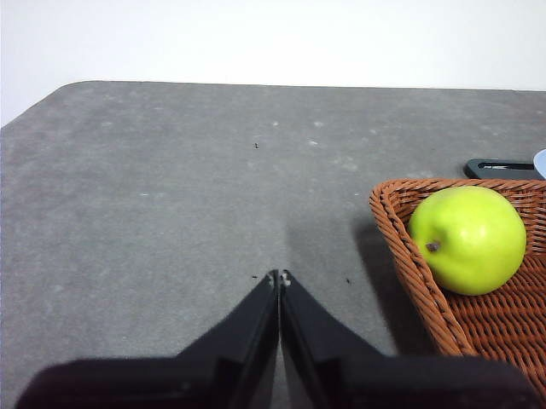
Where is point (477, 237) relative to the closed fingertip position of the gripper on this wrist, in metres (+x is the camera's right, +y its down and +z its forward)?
(0.120, -0.010, 0.115)

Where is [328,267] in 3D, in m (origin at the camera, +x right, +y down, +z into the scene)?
(0.040, 0.051, 0.317)

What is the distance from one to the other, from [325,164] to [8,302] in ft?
1.116

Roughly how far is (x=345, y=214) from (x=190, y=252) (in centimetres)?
15.4

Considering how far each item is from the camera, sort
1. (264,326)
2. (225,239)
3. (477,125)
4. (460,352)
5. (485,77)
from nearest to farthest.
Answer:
(264,326) < (460,352) < (225,239) < (477,125) < (485,77)

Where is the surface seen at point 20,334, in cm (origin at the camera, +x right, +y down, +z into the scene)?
(-16.7, 8.4, 25.1)

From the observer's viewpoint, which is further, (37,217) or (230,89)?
(230,89)

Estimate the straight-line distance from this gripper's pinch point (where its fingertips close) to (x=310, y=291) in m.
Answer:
0.175

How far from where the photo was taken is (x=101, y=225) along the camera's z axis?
353 millimetres

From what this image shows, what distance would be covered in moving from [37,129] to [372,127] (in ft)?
1.552

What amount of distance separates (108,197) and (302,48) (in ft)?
1.597

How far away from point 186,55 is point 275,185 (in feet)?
1.383

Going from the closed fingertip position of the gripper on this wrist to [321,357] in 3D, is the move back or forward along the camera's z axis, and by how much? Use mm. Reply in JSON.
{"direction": "back", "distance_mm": 46}

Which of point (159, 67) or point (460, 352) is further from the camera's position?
point (159, 67)

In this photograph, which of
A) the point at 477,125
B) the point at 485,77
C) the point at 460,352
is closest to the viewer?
the point at 460,352

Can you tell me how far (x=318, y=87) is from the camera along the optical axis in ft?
2.469

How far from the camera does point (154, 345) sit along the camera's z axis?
24.8 centimetres

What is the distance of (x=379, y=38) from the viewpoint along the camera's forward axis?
724 millimetres

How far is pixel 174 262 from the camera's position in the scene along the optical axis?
31.5cm

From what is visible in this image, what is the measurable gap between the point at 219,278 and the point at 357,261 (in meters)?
0.115

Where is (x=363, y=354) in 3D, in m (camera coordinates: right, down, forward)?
(0.017, 0.030, 0.079)

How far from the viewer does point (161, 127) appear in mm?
553

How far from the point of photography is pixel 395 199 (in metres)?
0.301

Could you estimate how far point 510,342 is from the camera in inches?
9.64

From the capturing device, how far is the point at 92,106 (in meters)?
0.611

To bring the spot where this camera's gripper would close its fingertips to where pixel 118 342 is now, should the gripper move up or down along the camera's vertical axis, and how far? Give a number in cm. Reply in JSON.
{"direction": "down", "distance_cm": 5.8}

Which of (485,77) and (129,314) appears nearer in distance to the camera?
(129,314)
